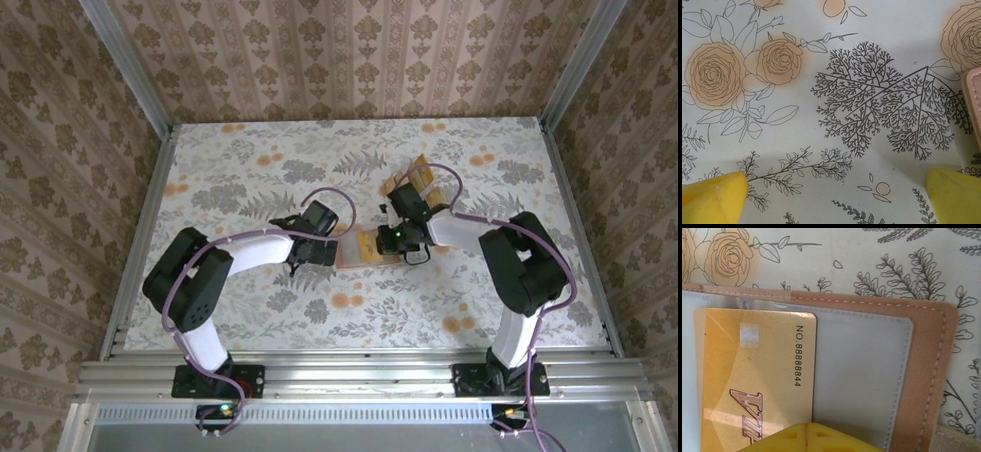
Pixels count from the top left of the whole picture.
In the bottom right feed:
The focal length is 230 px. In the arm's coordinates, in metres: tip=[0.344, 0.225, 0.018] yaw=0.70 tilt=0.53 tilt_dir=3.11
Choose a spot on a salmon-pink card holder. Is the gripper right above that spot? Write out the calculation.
Salmon-pink card holder: at (932, 384)
Going straight down, the gripper lands at: (808, 433)
Offset right in the picture ≈ 0.045 m
Offset up in the picture ≈ 0.024 m
Picture right, in the arm's axes = (cos(yaw), sin(yaw)) = (cos(0.70), sin(0.70)) = (0.765, 0.644)
Picture up, in the arm's axes = (-sin(yaw), cos(yaw)) = (-0.644, 0.765)
Move = offset right × picture right + offset up × picture up = 0.045 × (0.765, 0.644) + 0.024 × (-0.644, 0.765) = (0.019, 0.047) m
New position = tip + move = (0.344, 0.225) + (0.019, 0.047) = (0.363, 0.272) m
Distance to move = √(0.019² + 0.047²) = 0.051 m
Lined up (within 0.02 m)? 0.051 ≥ 0.02, so no
